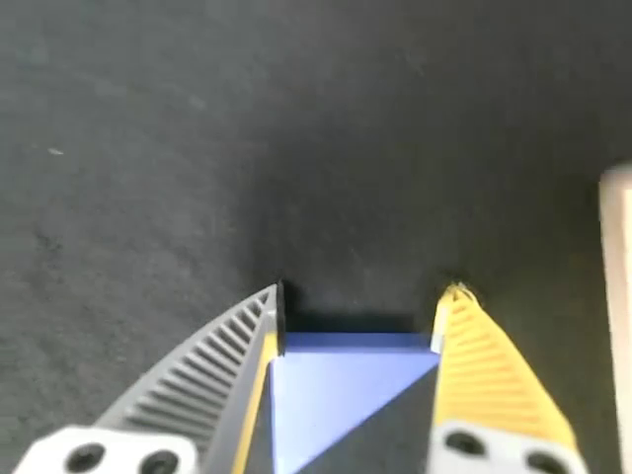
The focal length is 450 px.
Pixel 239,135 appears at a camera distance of 100 millimeters.
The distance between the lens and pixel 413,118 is 97 millimeters.
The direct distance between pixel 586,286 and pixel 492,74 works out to 57 millimeters.
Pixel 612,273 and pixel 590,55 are 51 millimeters apart.
